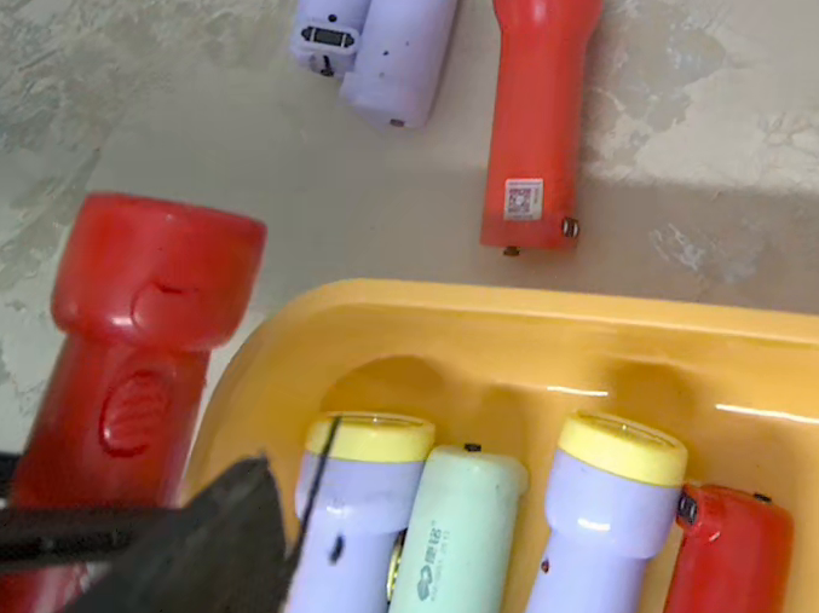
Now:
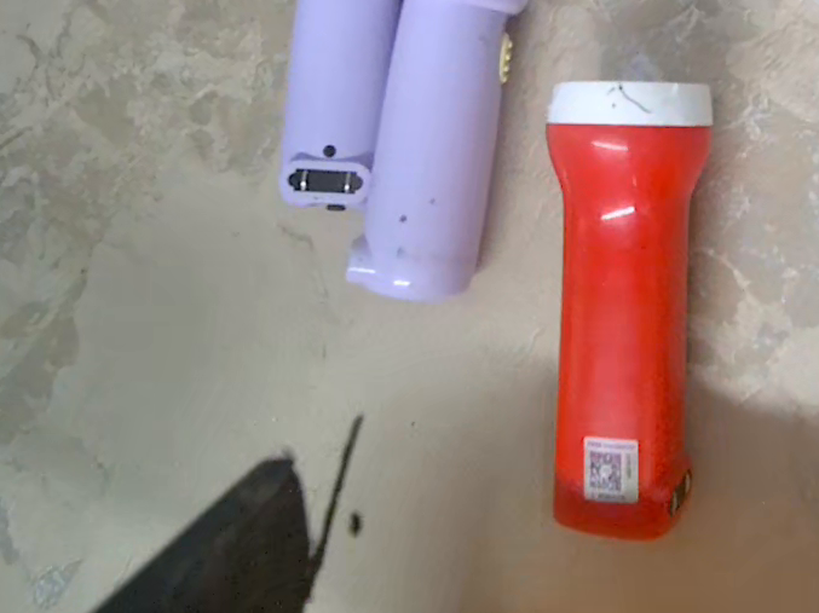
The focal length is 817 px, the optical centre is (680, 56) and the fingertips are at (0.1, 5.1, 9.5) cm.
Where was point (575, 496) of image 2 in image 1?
[496, 220]
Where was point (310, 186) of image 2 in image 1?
[316, 39]
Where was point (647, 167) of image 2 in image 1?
[562, 1]
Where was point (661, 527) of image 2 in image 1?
[557, 244]
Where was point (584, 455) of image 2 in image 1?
[505, 191]
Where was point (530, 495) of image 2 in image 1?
[459, 243]
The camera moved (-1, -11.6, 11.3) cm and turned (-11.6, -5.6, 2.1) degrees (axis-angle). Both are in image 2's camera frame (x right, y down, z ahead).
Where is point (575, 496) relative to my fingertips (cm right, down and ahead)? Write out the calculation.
Same point in image 1: (496, 220)
Lens distortion: small
With the camera's turn undone = (496, 220) rotated by (11.6, 5.6, -2.1) degrees = (584, 56)
Disparity in y = 56 - 496 = -440 px
Pixels from centre = 56 - 56 = 0 px
Depth = (focal length * move down - pixels from centre * move ahead) / disparity = (817 * (-11.6) - 0 * 11.3) / (-440) = (-9477.2 - 0) / (-440) = -9477.2 / (-440) = 21.5 cm
Right of the camera ~ -2.8 cm
Down from the camera ~ 10.8 cm
Offset = (right, down, depth) - fingertips = (-2.8, 10.8, 21.5) - (0.1, 5.1, 9.5) = (-2.9, 5.7, 12.0) cm
Would closing now pinch that exact spot? no
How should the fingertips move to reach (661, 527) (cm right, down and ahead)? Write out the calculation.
Same point in image 1: (557, 244)
Lens distortion: small
With the camera's turn undone = (557, 244) rotated by (11.6, 5.6, -2.1) degrees = (644, 77)
Disparity in y = 77 - 527 = -450 px
Pixels from centre = 77 - 56 = 21 px
Depth = (focal length * move down - pixels from centre * move ahead) / disparity = (817 * (-11.6) - 21 * 11.3) / (-450) = (-9477.2 - 237.3) / (-450) = -9714.5 / (-450) = 21.6 cm
Right of the camera ~ -0.5 cm
Down from the camera ~ 11.6 cm
Offset = (right, down, depth) - fingertips = (-0.5, 11.6, 21.6) - (0.1, 5.1, 9.5) = (-0.6, 6.5, 12.1) cm
Would closing now pinch that exact spot? no
